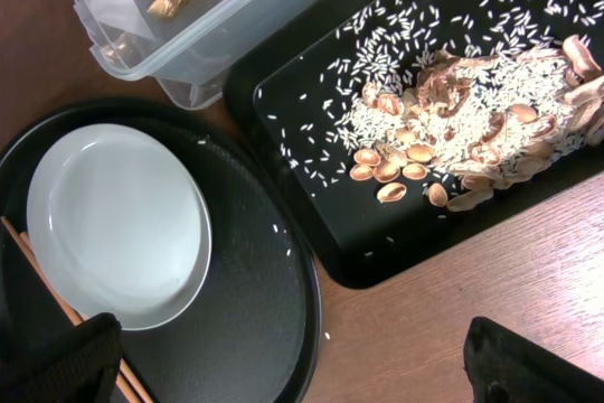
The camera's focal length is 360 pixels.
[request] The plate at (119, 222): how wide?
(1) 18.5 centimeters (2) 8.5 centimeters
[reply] (1) 18.5 centimeters
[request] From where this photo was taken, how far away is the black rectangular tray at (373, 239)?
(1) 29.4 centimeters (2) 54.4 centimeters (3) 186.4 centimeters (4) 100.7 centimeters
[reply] (1) 29.4 centimeters
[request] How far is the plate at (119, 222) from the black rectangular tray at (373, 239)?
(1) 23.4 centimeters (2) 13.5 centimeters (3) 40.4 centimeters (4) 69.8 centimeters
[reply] (1) 23.4 centimeters
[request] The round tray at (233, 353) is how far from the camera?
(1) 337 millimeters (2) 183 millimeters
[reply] (1) 337 millimeters
